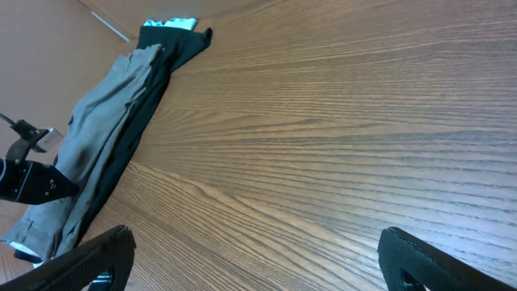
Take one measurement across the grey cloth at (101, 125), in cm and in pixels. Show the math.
True size ~ 48.7 cm
Edge pixels: (32, 250), (144, 49)
Size in pixels = sqrt((144 - 32)**2 + (250 - 49)**2) = 230 px
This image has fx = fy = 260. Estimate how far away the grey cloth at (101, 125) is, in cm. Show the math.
Depth = focal length * true size / size in pixels = 260 * 48.7 / 230 = 55.1 cm
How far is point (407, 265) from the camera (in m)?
0.077
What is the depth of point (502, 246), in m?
0.187
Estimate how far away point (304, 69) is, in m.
0.374
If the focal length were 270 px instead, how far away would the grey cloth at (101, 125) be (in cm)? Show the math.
Depth = focal length * true size / size in pixels = 270 * 48.7 / 230 = 57.2 cm
